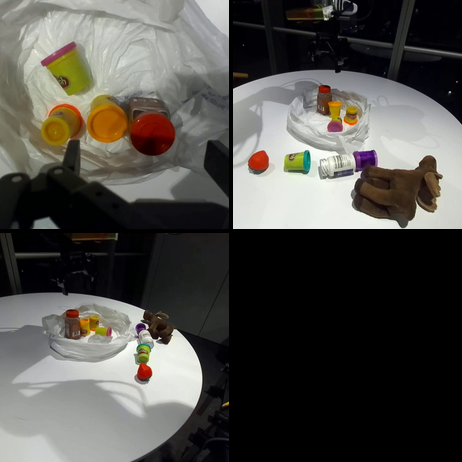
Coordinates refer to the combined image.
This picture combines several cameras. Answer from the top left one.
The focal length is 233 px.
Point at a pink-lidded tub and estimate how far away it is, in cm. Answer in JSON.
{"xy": [70, 70], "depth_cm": 28.6}
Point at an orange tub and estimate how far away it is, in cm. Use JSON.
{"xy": [107, 122], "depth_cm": 27.7}
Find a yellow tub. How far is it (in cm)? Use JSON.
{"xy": [57, 127], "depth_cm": 29.2}
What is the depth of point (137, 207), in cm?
9.1
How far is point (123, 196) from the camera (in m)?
0.379
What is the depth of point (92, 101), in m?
0.327
